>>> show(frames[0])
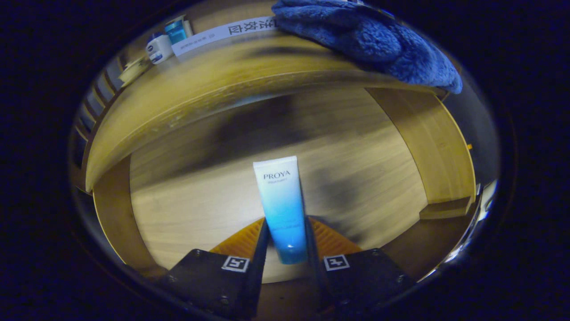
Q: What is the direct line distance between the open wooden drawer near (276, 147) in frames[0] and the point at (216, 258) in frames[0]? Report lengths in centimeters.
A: About 15.0 cm, straight-line.
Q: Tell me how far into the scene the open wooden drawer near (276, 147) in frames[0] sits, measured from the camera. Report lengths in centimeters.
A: 17.9 cm, roughly.
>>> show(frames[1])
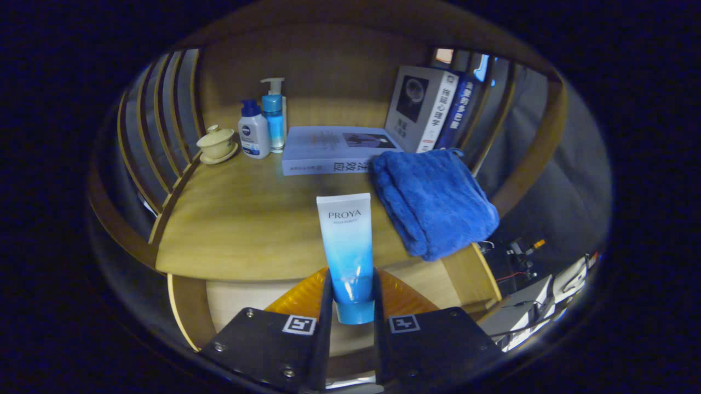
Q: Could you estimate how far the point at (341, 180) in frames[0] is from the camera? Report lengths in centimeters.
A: Depth: 16.7 cm.
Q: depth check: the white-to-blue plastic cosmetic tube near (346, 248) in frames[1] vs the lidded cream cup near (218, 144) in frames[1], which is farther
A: That would be the lidded cream cup.
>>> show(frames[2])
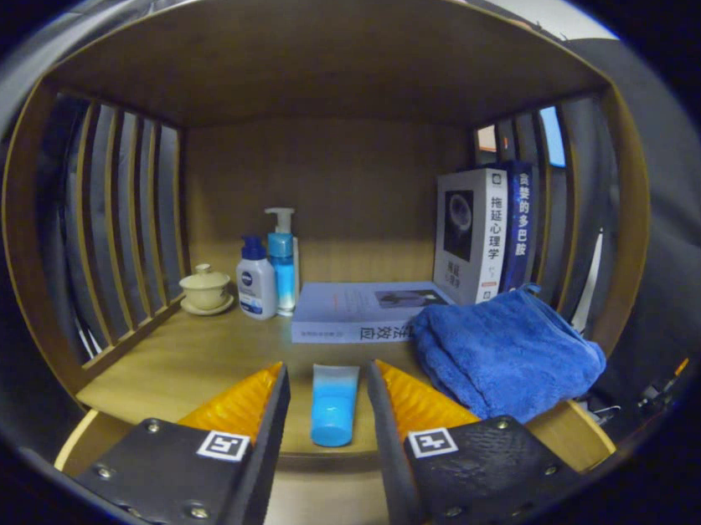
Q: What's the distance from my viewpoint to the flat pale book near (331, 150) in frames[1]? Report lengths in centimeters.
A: It's about 30.3 cm away.
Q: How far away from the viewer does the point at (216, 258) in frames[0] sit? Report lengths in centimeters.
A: Close to 6.1 cm.
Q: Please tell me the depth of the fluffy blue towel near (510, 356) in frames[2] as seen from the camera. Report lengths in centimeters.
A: Roughly 19.0 cm from the viewpoint.
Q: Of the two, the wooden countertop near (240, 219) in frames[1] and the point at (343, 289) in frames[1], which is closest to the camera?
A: It's the point at (343, 289) in frames[1].
